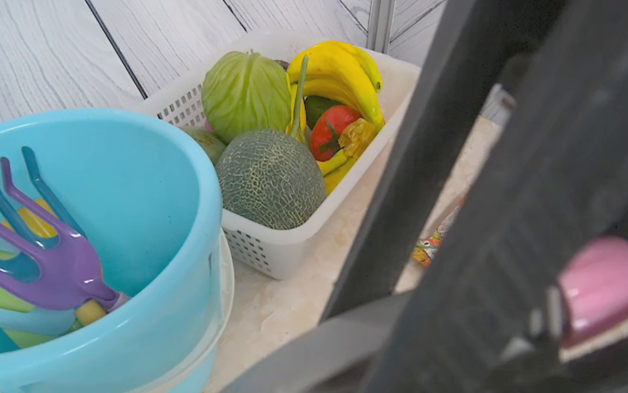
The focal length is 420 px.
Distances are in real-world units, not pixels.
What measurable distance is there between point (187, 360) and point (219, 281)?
5.3 cm

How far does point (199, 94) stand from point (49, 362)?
0.336 m

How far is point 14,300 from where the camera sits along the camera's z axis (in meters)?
0.266

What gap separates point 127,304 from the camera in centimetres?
19.9

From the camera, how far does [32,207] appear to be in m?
0.282

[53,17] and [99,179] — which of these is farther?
[53,17]

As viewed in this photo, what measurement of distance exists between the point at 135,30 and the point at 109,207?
0.302 meters

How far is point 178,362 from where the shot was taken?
0.808ft

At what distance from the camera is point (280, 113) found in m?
0.466

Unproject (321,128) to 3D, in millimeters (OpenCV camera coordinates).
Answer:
(8, -67, 491)

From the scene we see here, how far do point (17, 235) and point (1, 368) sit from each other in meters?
0.127

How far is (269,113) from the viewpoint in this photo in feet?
1.498

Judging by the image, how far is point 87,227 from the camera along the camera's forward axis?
34.9 centimetres

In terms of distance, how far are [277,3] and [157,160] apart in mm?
480

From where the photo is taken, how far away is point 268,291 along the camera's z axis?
0.421 meters

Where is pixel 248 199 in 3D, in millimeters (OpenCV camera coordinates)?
(-58, 5, 374)

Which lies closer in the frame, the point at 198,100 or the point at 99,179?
the point at 99,179

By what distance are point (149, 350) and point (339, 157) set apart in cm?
29.6

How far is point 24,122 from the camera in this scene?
303mm

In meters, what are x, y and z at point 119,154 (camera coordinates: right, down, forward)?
(-0.145, -0.027, 0.313)
